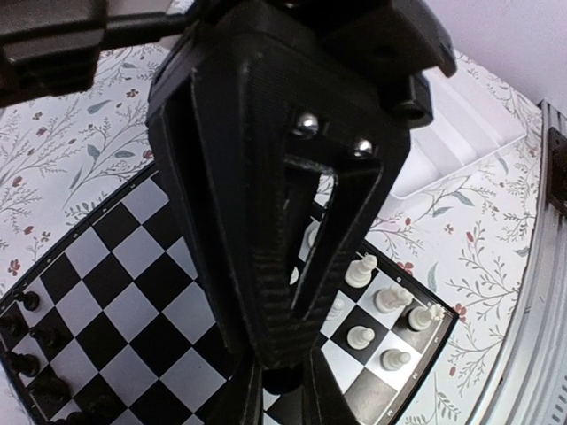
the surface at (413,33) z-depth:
2.4 in.
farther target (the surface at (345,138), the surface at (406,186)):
The surface at (406,186).
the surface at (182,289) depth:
7.7 in.
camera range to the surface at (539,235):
10.3 in.
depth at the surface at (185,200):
3.1 in.
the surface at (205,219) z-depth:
3.1 in.
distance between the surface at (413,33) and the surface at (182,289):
7.6 in.
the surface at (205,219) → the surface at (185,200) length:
0.3 in.
